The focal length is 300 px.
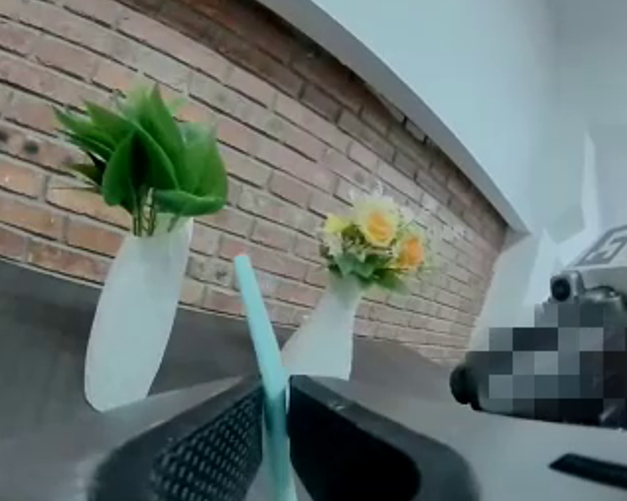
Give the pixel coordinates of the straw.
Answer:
[259, 348]

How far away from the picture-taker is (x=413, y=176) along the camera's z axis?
95.9 centimetres

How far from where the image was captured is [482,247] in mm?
1359

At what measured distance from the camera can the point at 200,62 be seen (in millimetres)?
514

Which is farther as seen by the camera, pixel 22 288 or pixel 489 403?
pixel 22 288

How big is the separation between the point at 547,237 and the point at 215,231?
1666mm

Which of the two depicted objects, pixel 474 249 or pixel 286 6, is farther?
pixel 474 249

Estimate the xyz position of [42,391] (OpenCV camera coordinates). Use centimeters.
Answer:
(-25.4, 14.1, 20.4)

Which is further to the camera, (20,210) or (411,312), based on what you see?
(411,312)

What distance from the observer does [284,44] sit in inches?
23.93

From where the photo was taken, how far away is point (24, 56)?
32.2 cm

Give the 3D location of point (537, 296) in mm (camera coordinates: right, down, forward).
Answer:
(1217, 259, 1440)

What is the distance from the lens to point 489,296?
4.879ft

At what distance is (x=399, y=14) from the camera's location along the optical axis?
0.62 m

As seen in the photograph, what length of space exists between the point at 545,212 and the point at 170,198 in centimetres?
177.1

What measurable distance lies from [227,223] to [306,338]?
1.142 feet

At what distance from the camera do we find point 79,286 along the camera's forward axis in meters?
0.45

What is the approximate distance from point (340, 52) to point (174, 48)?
1.230 feet
